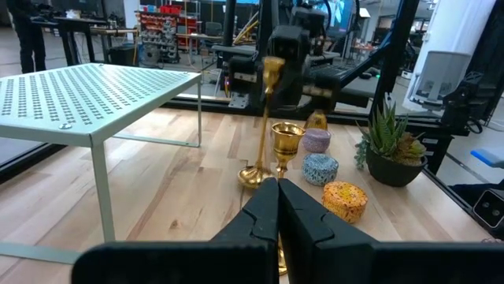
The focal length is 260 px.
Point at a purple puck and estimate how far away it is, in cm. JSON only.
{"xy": [317, 136], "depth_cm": 57.4}
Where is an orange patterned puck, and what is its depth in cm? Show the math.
Pixel: (343, 197)
Edge pixels: (324, 190), (364, 210)
Size in pixels = √((364 − 324)² + (210 − 190)²) = 45 px
Physical size ≈ 6.0 cm
Depth = focal length × physical size ÷ size in pixels = 260 × 6.0 ÷ 45 = 34.7 cm
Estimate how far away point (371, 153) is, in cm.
47.0
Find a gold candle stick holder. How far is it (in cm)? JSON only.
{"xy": [254, 173], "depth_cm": 43.7}
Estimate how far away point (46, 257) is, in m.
0.290
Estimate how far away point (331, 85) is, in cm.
43.3
